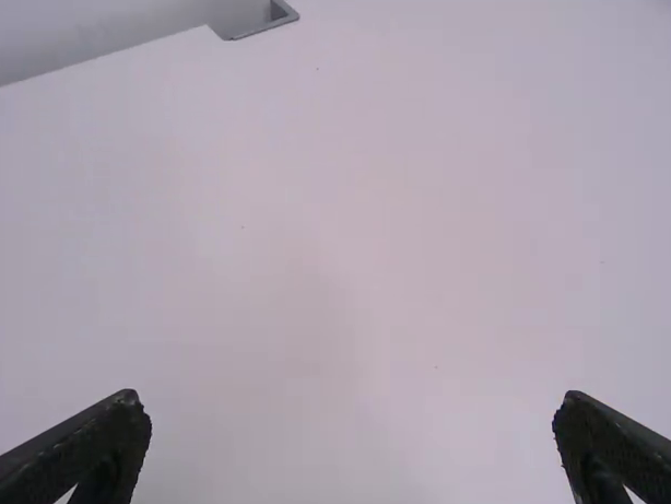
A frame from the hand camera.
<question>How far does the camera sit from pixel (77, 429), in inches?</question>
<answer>About 2.9 in.</answer>
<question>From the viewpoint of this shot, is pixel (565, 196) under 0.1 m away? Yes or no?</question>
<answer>no</answer>
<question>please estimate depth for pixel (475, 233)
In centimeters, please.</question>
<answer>22.4 cm, roughly.</answer>
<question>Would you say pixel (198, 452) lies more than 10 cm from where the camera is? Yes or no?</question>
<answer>yes</answer>
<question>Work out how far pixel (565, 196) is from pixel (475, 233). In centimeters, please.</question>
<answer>It's about 6.5 cm.</answer>
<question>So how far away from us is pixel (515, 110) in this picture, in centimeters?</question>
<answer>About 28.3 cm from the camera.</answer>
